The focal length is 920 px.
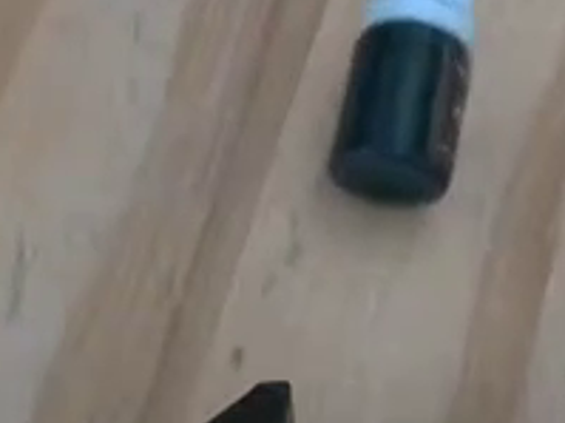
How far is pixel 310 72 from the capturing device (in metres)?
0.15

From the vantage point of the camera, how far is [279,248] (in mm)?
145

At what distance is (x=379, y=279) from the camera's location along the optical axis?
143mm

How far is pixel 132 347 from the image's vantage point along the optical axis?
14.1 cm

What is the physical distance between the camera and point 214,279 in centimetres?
14.4

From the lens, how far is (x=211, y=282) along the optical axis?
0.14 meters

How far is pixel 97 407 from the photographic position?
0.455ft

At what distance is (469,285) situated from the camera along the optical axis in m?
0.14

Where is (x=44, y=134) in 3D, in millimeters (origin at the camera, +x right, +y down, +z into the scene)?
(-38, -12, 153)

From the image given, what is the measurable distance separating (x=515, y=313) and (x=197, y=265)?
1.96 inches

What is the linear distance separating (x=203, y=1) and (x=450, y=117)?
0.05 m

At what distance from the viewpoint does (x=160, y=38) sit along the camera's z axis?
6.22 inches

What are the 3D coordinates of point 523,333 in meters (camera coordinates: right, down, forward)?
(0.037, 0.019, 0.139)

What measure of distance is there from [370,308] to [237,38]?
51mm

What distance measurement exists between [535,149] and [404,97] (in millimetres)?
26

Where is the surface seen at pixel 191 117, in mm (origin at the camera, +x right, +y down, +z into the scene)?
(-14, -15, 153)

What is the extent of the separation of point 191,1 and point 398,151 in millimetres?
49

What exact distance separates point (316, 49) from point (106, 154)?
0.127ft
